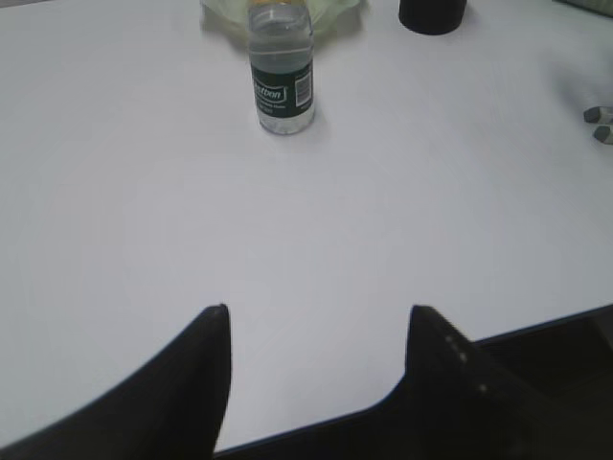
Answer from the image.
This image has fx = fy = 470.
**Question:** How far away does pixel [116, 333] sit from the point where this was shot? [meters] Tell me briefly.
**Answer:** From the viewpoint of this photo, pixel [116, 333] is 0.358 meters away.

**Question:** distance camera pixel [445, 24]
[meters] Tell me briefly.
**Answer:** Seen from the camera, pixel [445, 24] lies at a depth of 0.567 meters.

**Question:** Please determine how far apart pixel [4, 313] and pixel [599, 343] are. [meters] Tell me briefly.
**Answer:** Between pixel [4, 313] and pixel [599, 343], the distance is 0.454 meters.

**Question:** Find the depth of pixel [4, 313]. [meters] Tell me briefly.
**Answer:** From the lens, pixel [4, 313] is about 0.368 meters away.

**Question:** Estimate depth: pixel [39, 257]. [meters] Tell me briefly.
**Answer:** From where the picture was taken, pixel [39, 257] is about 0.398 meters away.

